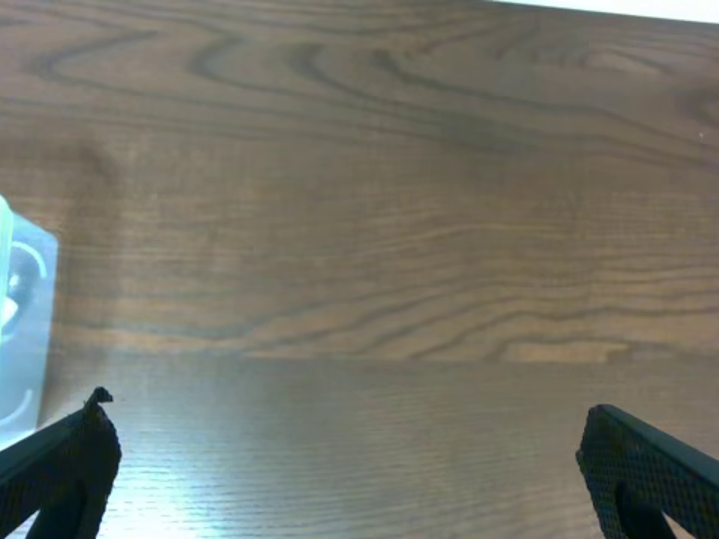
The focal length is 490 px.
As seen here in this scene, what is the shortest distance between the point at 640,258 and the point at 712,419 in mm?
158

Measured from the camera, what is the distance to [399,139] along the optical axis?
0.447 metres

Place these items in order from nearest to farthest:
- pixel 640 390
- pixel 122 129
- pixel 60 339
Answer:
1. pixel 60 339
2. pixel 122 129
3. pixel 640 390

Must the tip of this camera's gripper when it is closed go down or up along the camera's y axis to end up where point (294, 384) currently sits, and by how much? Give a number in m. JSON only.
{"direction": "down", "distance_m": 0.061}

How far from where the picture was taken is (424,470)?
0.407m

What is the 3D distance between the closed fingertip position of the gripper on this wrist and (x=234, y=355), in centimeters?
32.4

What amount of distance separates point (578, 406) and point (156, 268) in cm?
38.4

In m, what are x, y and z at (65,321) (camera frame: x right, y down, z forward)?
(-0.240, 0.042, 0.387)

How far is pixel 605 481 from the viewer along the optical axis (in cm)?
8.9

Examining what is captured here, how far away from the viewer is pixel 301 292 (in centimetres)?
41.5

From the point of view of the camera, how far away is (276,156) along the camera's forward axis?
0.429 metres

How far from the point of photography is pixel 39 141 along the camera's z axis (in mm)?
404

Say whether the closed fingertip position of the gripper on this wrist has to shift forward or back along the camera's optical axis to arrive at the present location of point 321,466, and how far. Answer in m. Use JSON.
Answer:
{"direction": "forward", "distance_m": 0.302}

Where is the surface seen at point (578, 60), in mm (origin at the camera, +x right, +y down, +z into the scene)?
(217, -207, 483)

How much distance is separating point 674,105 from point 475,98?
20.7cm

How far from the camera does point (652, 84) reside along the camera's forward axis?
490 mm

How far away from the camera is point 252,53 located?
44.0cm

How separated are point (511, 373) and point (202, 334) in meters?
0.267

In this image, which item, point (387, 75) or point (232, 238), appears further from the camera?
point (387, 75)

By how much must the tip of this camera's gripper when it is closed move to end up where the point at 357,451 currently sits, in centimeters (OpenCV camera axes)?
(0.1, 11.6, 30.8)

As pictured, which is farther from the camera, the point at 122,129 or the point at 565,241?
the point at 565,241

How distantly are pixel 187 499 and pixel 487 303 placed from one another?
0.298 meters

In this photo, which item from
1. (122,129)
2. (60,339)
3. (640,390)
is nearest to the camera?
(60,339)

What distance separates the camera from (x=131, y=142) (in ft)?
1.359

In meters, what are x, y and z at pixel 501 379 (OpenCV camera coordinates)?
(0.123, 0.096, 0.427)

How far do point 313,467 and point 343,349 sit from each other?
99mm
